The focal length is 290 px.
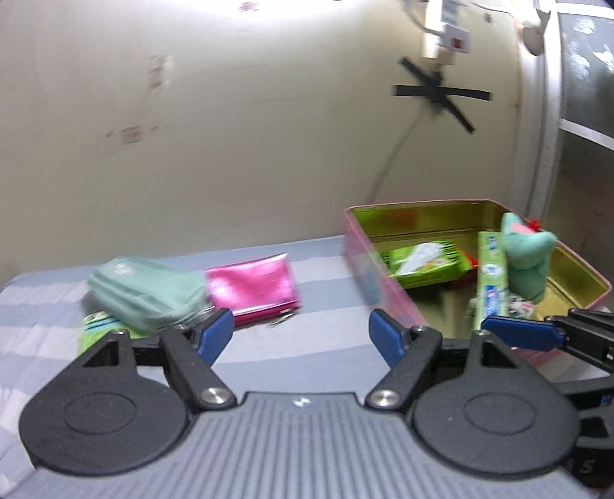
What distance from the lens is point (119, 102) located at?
0.33 meters

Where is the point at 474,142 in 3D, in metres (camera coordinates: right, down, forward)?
(0.323, -0.206, 0.448)

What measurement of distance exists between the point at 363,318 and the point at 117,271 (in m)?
0.32

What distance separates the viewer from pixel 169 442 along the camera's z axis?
1.68 inches

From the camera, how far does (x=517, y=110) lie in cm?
42.0

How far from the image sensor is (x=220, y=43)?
1.043ft

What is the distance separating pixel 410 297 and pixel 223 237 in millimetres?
316

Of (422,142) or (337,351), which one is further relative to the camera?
(422,142)

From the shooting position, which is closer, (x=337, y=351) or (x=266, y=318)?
(x=337, y=351)

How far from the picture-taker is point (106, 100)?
1.055 ft

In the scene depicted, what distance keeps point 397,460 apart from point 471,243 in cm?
46.7

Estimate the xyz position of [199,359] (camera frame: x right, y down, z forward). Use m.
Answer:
(-0.032, 0.033, 0.077)

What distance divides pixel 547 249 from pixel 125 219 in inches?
24.13

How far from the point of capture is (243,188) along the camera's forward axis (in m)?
0.44

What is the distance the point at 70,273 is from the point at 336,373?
520 mm

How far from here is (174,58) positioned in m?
0.32

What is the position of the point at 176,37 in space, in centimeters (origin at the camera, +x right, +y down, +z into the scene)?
(-19.2, -31.5, 29.8)

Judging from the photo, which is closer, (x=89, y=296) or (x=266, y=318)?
(x=266, y=318)

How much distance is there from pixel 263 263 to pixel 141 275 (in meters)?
0.16

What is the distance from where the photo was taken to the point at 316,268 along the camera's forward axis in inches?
15.80

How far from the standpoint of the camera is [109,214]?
416 mm

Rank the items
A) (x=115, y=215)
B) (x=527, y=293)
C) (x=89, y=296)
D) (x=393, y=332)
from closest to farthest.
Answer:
1. (x=393, y=332)
2. (x=527, y=293)
3. (x=89, y=296)
4. (x=115, y=215)

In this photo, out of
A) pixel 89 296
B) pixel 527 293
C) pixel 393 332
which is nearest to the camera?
pixel 393 332
